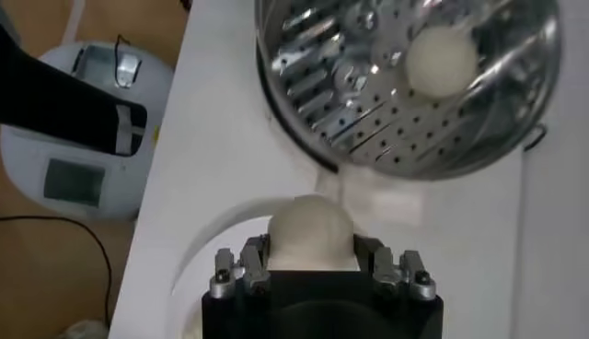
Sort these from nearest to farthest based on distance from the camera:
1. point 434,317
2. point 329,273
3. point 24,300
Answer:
point 434,317 < point 329,273 < point 24,300

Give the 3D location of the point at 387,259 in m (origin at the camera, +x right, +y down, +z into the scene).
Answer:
(0.053, 0.052, 0.177)

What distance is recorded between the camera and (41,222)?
44.32 inches

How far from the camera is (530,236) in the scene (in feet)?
1.585

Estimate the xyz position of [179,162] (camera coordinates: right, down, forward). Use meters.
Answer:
(-0.179, -0.012, 0.452)

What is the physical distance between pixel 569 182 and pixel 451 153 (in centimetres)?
30.3

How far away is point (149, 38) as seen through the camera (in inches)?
48.61

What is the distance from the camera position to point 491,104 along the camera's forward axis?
0.337m

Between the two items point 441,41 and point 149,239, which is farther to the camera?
point 149,239

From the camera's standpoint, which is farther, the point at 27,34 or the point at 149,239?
the point at 27,34

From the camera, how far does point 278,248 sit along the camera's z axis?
0.231 meters

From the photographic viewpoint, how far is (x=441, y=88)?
322mm

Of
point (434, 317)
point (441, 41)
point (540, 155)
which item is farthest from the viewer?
point (540, 155)

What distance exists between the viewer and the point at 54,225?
3.702ft

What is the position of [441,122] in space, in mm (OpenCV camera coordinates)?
(164, -55, 343)

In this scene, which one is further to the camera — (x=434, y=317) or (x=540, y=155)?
(x=540, y=155)

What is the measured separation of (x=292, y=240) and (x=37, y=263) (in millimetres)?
1336

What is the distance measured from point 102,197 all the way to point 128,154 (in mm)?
155

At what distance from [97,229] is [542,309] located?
132.6 centimetres

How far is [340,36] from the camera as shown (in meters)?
0.341

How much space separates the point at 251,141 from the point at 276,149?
0.040 meters

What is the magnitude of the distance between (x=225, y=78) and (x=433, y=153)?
325 millimetres

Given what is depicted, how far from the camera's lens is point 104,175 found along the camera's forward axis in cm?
91.9
